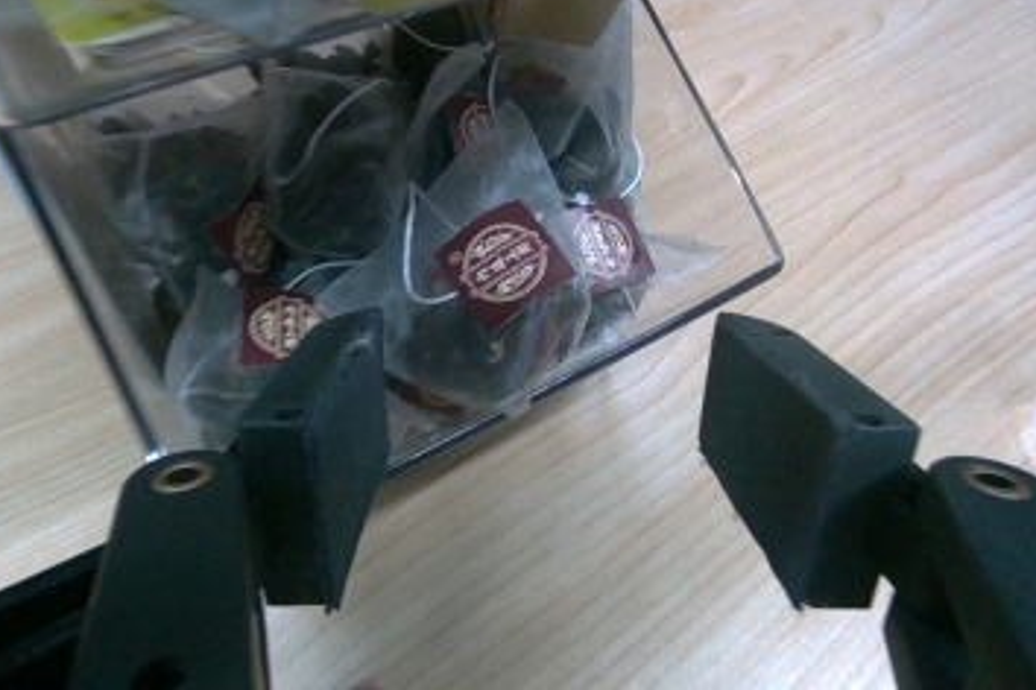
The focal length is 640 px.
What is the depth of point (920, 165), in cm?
28.2
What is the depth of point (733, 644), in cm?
16.4
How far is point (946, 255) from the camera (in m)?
0.25
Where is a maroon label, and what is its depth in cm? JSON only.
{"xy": [504, 261], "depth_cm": 11.8}
